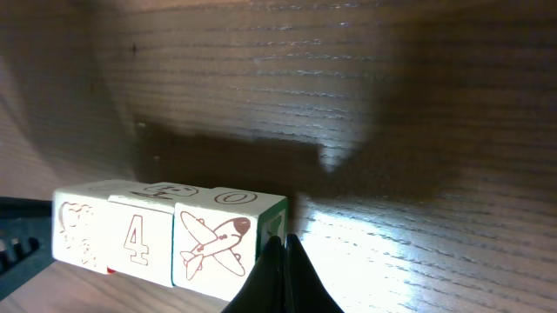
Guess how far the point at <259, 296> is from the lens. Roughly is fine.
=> 6 centimetres
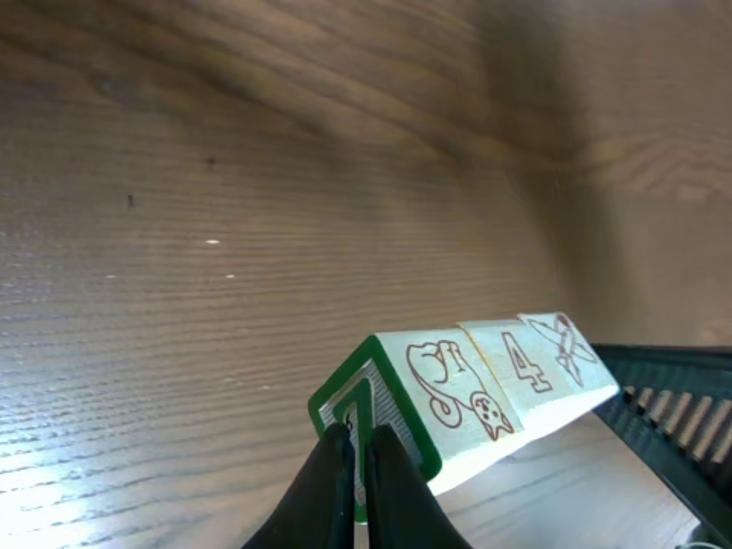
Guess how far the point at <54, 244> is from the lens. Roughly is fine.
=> 18 centimetres
